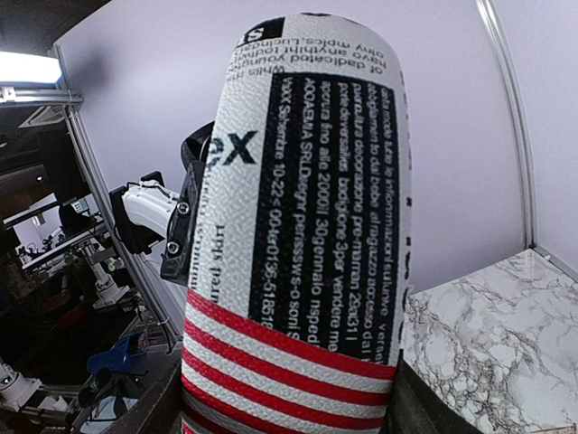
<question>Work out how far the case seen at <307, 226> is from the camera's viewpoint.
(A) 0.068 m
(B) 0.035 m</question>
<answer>A</answer>
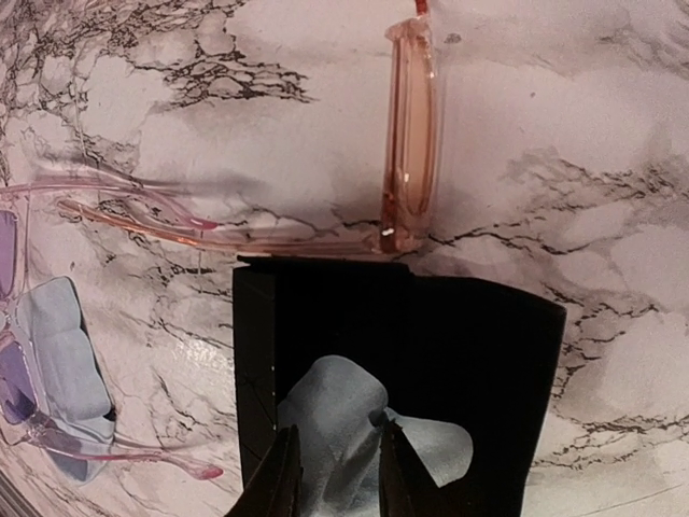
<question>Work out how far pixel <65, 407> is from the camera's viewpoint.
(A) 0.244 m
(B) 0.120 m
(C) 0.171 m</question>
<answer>C</answer>
